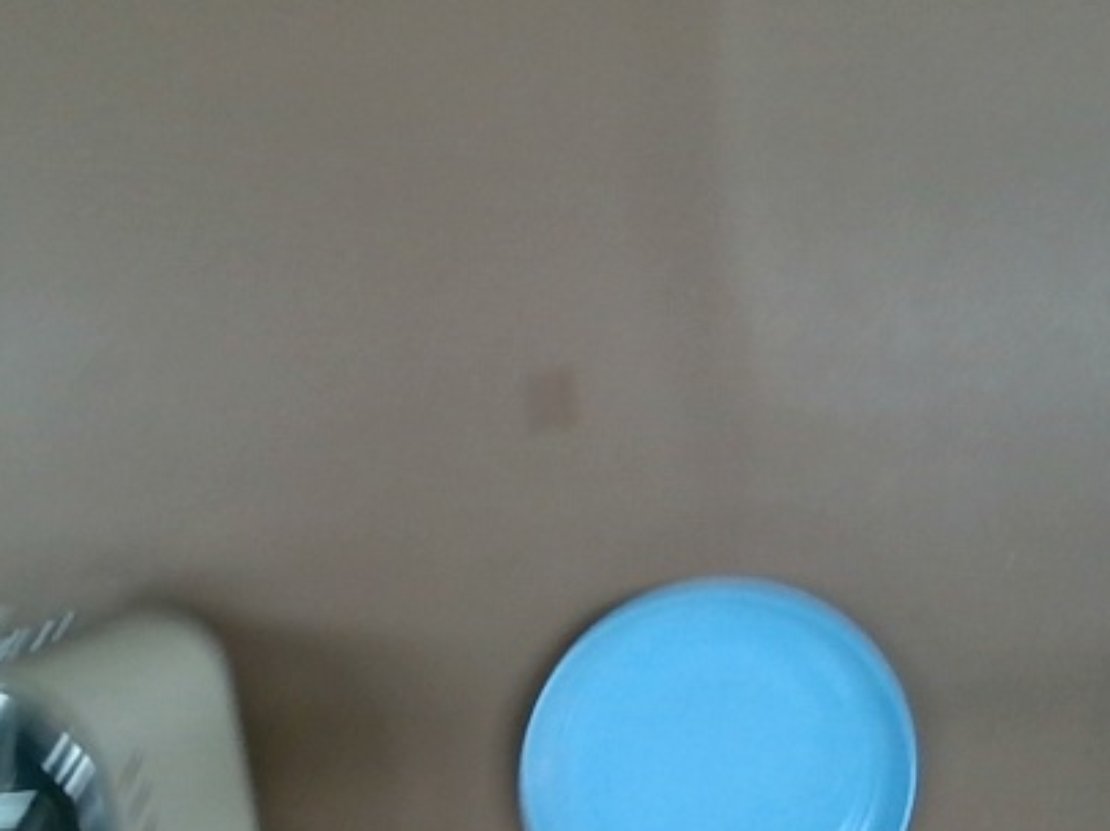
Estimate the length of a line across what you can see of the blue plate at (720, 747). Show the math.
Actual size ~ 19.9 cm
Edge pixels: (520, 773), (914, 773)
Apparent size = 914 - 520 = 394 px
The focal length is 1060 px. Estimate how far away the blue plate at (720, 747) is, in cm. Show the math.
Depth = focal length * actual size / apparent size = 1060 * 19.9 / 394 = 53.5 cm
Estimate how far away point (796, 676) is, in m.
0.540
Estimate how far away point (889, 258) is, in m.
0.518
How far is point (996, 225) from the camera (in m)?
0.516
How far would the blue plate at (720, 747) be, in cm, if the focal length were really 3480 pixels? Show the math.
Depth = focal length * actual size / apparent size = 3480 * 19.9 / 394 = 175.8 cm
